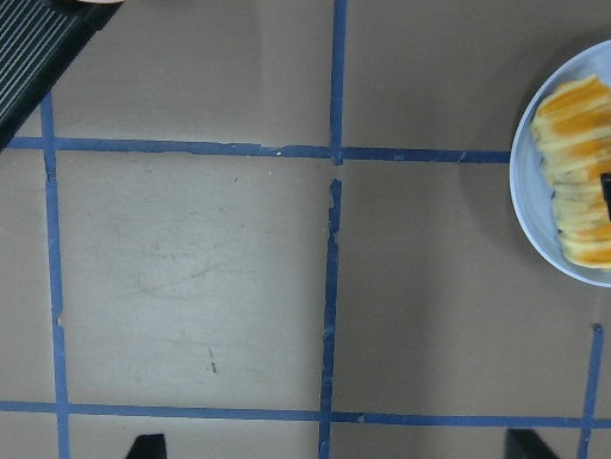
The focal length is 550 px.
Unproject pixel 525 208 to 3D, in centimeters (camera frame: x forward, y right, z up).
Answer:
(46.4, 18.2, 1.8)

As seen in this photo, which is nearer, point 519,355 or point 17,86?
point 17,86

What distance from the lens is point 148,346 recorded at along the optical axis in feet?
1.598

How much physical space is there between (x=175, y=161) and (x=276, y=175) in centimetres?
8.6

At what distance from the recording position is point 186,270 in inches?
18.77

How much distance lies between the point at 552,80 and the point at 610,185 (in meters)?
0.110

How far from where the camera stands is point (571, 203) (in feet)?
1.453

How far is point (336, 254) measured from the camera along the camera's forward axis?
0.479 meters

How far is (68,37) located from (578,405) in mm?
540

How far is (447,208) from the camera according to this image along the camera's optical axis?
476 mm

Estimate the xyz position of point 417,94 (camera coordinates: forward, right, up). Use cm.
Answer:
(45.9, 9.1, 11.0)

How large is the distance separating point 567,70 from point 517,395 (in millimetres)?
282

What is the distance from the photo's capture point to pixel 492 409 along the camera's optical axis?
50.7cm

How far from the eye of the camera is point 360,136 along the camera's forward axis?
46.3 cm

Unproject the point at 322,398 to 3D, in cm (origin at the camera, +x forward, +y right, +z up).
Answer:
(50.0, 1.5, -15.4)

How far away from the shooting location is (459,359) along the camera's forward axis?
19.61 inches

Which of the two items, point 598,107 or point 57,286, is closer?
point 598,107

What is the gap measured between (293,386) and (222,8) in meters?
0.327

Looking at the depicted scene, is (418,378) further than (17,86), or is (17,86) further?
(418,378)

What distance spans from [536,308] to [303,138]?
0.833ft

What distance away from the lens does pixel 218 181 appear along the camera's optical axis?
0.465 meters
